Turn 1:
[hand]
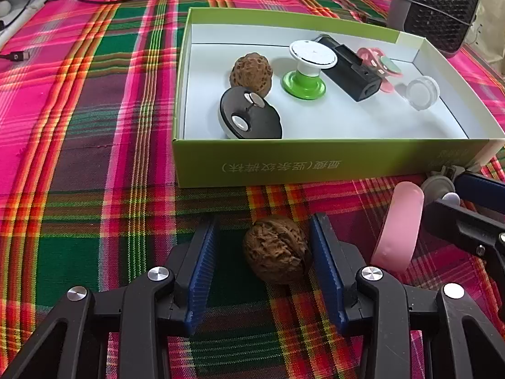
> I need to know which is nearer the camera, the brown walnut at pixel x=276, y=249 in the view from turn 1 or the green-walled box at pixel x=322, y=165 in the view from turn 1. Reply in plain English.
The brown walnut, by the look of it.
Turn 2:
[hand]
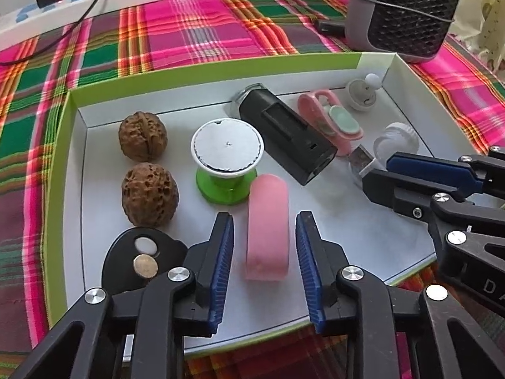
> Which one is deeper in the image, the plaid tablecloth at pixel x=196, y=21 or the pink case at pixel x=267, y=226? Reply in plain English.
The plaid tablecloth, it's more distant.
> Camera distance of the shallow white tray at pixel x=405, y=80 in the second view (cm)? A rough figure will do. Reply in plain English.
Somewhere near 20cm.
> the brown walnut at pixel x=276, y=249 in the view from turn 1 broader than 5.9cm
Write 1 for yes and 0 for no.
0
